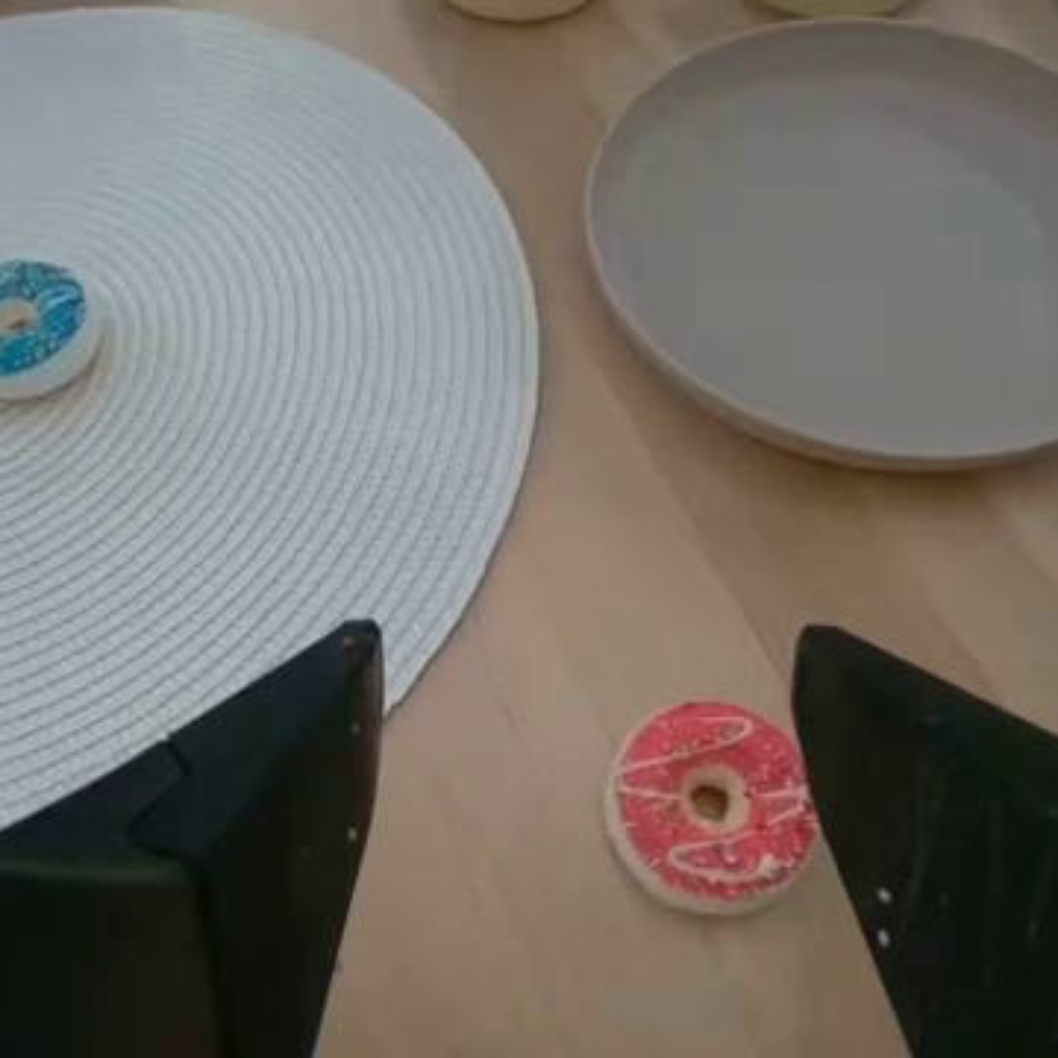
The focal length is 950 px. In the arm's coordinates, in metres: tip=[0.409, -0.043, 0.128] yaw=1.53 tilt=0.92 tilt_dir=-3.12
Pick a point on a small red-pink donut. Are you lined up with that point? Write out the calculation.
Small red-pink donut: pixel (715, 865)
Where the gripper would land if lowered straight down: (594, 907)
Error right in the picture ≈ 0.027 m
Error up in the picture ≈ 0.006 m
Picture right, in the arm's axes = (cos(yaw), sin(yaw)) = (cos(1.53), sin(1.53)) = (0.041, 0.999)
Picture up, in the arm's axes = (-sin(yaw), cos(yaw)) = (-0.999, 0.041)
Move = error right · picture right + error up · picture up = 0.027 · (0.041, 0.999) + 0.006 · (-0.999, 0.041) = (-0.005, 0.027) m
New position = tip + move = (0.409, -0.043) + (-0.005, 0.027) = (0.404, -0.016) m
Length of the move = √((-0.005)² + 0.027²) = 0.027 m
Lined up (within 0.02 m)? 0.027 ≥ 0.02, so no
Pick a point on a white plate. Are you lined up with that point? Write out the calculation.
White plate: pixel (897, 248)
Where the gripper would land if lowered straight down: (594, 907)
Error right in the picture ≈ 0.108 m
Error up in the picture ≈ 0.202 m
Picture right, in the arm's axes = (cos(yaw), sin(yaw)) = (cos(1.53), sin(1.53)) = (0.041, 0.999)
Picture up, in the arm's axes = (-sin(yaw), cos(yaw)) = (-0.999, 0.041)
Move = error right · picture right + error up · picture up = 0.108 · (0.041, 0.999) + 0.202 · (-0.999, 0.041) = (-0.197, 0.116) m
New position = tip + move = (0.409, -0.043) + (-0.197, 0.116) = (0.212, 0.073) m
Length of the move = √((-0.197)² + 0.116²) = 0.229 m
Lined up (within 0.02 m)? 0.229 ≥ 0.02, so no
